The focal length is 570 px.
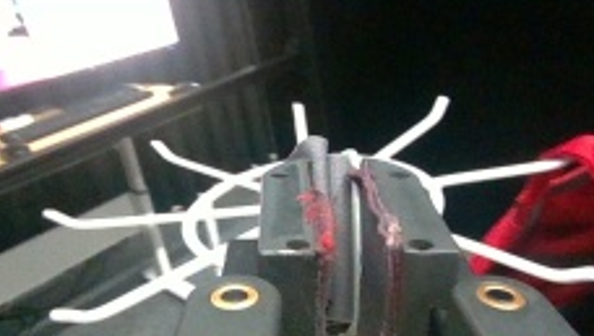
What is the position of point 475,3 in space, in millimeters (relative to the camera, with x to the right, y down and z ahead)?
(427, -393, 1384)

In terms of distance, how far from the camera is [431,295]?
3.23 inches

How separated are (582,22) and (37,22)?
1.42 metres

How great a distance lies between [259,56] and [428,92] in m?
0.48

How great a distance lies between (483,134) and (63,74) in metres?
1.22

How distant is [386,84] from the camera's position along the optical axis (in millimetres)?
1660

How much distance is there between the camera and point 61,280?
2250 millimetres

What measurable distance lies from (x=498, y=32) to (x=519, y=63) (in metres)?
0.09

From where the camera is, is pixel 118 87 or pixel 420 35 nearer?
pixel 420 35

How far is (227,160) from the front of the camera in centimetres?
282.1

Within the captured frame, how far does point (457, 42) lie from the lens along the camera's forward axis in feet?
4.80

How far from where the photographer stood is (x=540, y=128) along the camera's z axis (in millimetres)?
1417

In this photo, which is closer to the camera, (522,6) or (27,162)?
(27,162)

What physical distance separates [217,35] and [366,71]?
1.16m

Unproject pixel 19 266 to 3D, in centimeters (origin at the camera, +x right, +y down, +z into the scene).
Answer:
(-85.4, 30.5, 170.1)

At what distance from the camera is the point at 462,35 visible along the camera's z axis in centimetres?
144.4

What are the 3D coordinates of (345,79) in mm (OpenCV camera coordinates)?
(145, -268, 1738)

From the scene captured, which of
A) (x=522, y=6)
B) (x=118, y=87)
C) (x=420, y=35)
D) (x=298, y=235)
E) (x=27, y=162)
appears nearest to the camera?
(x=298, y=235)

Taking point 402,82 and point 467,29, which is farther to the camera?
point 402,82

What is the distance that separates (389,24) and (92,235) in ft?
3.81

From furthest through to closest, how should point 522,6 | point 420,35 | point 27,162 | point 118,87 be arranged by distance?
point 118,87
point 420,35
point 522,6
point 27,162

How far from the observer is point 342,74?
5.689 feet

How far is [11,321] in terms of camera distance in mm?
2019
